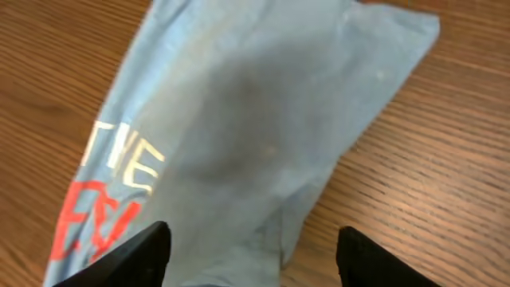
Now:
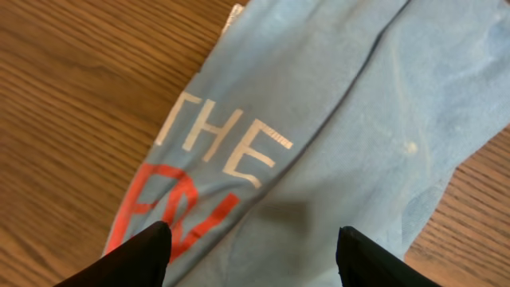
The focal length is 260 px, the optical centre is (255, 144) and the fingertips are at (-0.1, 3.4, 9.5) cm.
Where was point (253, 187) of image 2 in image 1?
[149, 195]
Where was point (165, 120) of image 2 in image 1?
[86, 145]
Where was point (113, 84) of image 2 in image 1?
[62, 119]
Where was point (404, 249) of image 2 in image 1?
[285, 245]
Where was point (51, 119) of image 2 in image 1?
[22, 151]
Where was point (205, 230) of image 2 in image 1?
[120, 234]
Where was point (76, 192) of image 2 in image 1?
[41, 208]
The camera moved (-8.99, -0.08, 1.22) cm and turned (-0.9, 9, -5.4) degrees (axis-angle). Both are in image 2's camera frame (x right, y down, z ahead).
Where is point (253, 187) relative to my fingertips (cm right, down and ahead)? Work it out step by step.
Match in image 1: (149, 195)
Lens distortion: small
Corrected for the turn = (149, 195) rotated by (0.9, -9, 5.4) degrees = (93, 182)
Shift in x = 93 - 253 = -160 px
Pixels from centre = 93 - 255 = -162 px
Depth = (focal length * move right - pixels from centre * move ahead) / shift = (260 * (-8.99) - (-162) * 1.22) / (-160) = (-2337.4 - (-197.64)) / (-160) = -2139.76 / (-160) = 13.4 cm
Right of the camera = (x - centre x) * depth / focal length = (253 - 255) * 13.4 / 260 = -0.1 cm
Down from the camera = (y - centre y) * depth / focal length = (187 - 144) * 13.4 / 260 = 2.2 cm
From the fingertips = (right, down, depth) - fingertips = (-0.1, 2.2, 13.4) - (-0.1, 3.4, 9.5) = (0.0, -1.2, 3.9) cm
If I closed now, would that point be between the fingertips? no
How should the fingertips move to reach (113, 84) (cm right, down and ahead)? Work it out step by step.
Match in image 1: (62, 119)
Lens distortion: small
Corrected for the turn = (62, 119) rotated by (0.9, -9, 5.4) degrees = (-7, 88)
Shift in x = -7 - 113 = -120 px
Pixels from centre = -7 - 255 = -262 px
Depth = (focal length * move right - pixels from centre * move ahead) / shift = (260 * (-8.99) - (-262) * 1.22) / (-120) = (-2337.4 - (-319.64)) / (-120) = -2017.76 / (-120) = 16.8 cm
Right of the camera = (x - centre x) * depth / focal length = (113 - 255) * 16.8 / 260 = -9.2 cm
Down from the camera = (y - centre y) * depth / focal length = (84 - 144) * 16.8 / 260 = -3.9 cm
From the fingertips = (right, down, depth) - fingertips = (-9.2, -3.9, 16.8) - (-0.1, 3.4, 9.5) = (-9.1, -7.3, 7.3) cm
If I closed now, would that point be between the fingertips? no
